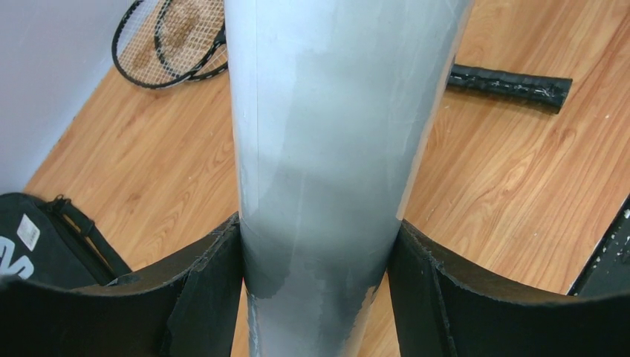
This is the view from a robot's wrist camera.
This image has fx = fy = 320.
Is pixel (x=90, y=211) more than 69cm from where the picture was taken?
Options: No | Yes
No
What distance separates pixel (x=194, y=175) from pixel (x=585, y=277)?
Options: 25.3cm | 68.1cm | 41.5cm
41.5cm
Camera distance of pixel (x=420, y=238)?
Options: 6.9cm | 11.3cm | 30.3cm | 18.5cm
11.3cm
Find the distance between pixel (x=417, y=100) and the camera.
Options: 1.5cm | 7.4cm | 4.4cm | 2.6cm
7.4cm
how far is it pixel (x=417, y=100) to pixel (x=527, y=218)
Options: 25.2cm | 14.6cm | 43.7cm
25.2cm
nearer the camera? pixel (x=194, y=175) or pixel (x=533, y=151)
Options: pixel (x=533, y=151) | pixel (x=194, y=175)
pixel (x=533, y=151)
